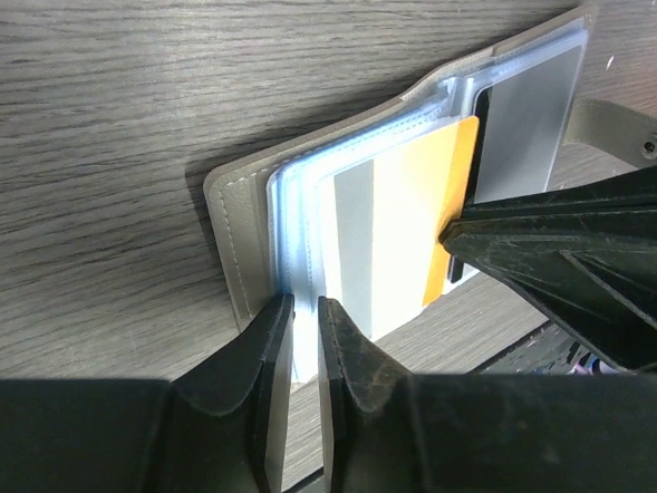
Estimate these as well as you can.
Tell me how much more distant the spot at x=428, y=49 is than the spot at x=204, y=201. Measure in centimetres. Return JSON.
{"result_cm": 2.2}
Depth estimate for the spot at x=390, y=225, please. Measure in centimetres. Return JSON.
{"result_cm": 15.3}
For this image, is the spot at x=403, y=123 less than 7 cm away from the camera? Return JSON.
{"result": false}
